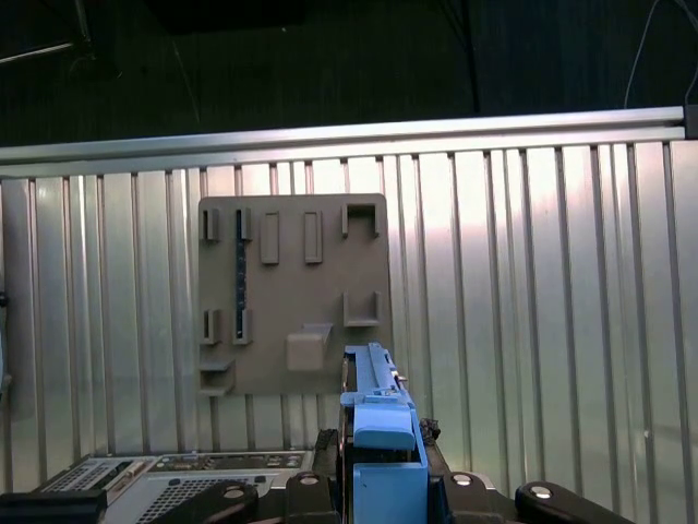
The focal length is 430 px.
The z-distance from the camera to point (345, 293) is 45.5 cm.
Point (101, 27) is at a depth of 129.1 cm.
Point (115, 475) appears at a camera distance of 42.0 cm.
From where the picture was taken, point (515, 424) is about 47.2 cm away.
